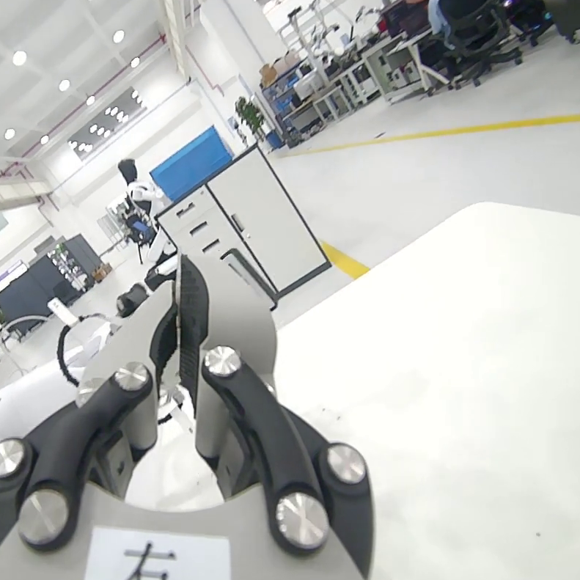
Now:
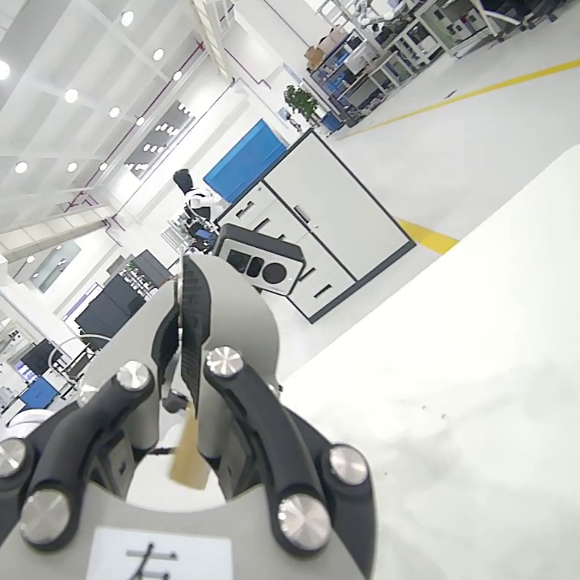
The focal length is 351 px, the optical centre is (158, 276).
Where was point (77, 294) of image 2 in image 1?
out of view
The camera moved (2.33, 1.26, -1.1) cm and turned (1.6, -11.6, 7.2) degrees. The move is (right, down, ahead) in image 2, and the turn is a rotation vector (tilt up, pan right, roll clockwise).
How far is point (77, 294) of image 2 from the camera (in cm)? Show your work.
In image 1: out of view, so can't triangulate
Depth by eye ~ 723.8 cm
